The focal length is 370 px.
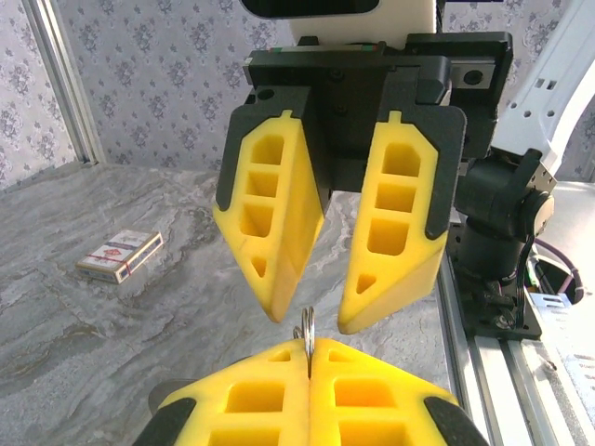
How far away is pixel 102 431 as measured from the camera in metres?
0.275

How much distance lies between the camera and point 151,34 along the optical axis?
67.7 centimetres

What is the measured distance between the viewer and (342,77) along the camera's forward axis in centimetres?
12.5

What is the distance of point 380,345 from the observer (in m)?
0.342

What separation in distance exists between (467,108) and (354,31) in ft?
0.165

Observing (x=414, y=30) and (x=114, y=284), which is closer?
(x=414, y=30)

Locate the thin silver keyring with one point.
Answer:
[308, 333]

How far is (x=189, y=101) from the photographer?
2.393 ft

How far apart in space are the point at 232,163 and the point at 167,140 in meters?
0.733

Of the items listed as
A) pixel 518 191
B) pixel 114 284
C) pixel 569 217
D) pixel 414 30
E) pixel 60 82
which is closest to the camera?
pixel 414 30

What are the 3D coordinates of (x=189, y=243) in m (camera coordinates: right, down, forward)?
(-0.151, 0.027, 0.488)

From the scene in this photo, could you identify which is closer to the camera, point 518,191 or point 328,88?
point 328,88

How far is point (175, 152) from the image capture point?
0.796 meters

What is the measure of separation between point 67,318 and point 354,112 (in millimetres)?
382

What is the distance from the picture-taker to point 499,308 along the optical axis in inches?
14.24

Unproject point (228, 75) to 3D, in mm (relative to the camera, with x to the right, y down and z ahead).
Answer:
(-139, -280, 687)

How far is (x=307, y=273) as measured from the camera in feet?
1.420

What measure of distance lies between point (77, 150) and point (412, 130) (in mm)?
887
